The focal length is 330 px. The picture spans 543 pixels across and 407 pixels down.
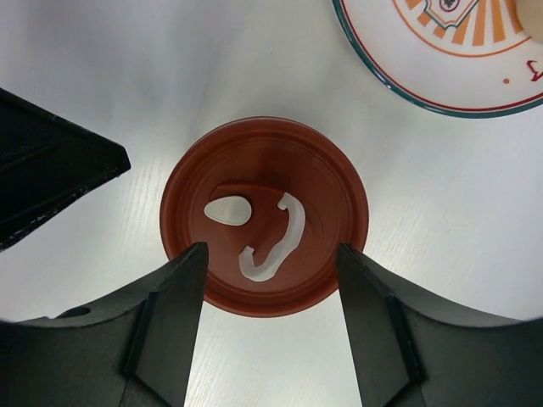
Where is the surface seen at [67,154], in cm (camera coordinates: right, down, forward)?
(-8.6, -2.2, 13.7)

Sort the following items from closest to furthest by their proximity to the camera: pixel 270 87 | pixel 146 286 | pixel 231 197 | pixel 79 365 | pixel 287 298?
pixel 79 365
pixel 146 286
pixel 231 197
pixel 287 298
pixel 270 87

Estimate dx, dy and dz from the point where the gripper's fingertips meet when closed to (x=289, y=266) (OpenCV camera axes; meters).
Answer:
(0.010, 0.014, 0.040)

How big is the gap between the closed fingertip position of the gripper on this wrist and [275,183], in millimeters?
41

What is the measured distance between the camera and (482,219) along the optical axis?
25.0cm

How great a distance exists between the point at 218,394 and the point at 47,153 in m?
0.251

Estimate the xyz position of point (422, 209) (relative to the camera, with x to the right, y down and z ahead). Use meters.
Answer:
(0.110, 0.001, 0.247)

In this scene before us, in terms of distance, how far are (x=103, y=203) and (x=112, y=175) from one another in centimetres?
9.8

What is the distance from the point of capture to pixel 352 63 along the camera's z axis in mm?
217

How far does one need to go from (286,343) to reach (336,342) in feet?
0.138

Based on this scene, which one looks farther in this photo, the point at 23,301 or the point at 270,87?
the point at 23,301

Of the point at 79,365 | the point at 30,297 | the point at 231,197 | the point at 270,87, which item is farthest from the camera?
the point at 30,297

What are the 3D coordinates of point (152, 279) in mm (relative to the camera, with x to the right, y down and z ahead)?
(-37, 22, 100)

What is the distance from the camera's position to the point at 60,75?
0.708ft

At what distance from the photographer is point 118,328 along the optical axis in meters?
0.065

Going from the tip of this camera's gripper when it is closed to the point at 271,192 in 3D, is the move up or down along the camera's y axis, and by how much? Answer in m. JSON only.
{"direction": "up", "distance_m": 0.027}

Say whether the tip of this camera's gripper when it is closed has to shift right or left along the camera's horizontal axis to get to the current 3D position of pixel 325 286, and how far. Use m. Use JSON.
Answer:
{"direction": "right", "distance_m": 0.031}

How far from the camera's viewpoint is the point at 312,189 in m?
0.176

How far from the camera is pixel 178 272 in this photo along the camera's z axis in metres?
0.106

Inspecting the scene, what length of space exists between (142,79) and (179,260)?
153 millimetres

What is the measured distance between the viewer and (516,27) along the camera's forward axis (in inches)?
8.20

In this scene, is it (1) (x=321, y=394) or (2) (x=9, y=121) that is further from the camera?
(1) (x=321, y=394)

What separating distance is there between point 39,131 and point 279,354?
23.8 centimetres

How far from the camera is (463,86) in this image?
212 mm

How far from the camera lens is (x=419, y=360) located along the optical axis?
0.065 m

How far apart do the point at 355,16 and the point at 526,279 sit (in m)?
0.242

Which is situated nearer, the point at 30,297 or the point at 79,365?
the point at 79,365
